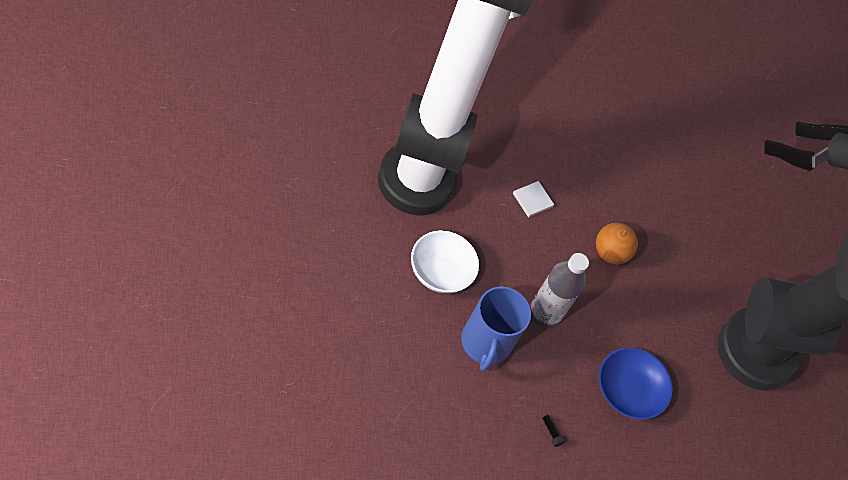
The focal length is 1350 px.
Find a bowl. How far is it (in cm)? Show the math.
Position in the image: (635, 383)
Opposite edges: (599, 383), (671, 383)
Span in the image = 671 - 599 = 72 px
Real span: about 12.1 cm
Depth = focal length * real span / span in the image = 1350 * 12.1 / 72 = 226.9 cm
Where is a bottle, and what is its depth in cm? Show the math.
Position in the image: (559, 291)
Opposite edges: (546, 280), (575, 299)
Span in the image = sqrt((575 - 546)^2 + (299 - 280)^2) = 35 px
Real span: about 5.6 cm
Depth = focal length * real span / span in the image = 1350 * 5.6 / 35 = 216.0 cm
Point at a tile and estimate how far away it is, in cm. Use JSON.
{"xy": [533, 199], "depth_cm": 235.8}
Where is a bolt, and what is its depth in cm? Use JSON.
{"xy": [553, 432], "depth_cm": 214.6}
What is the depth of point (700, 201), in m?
2.44
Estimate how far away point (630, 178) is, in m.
2.44
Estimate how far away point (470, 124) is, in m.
2.16
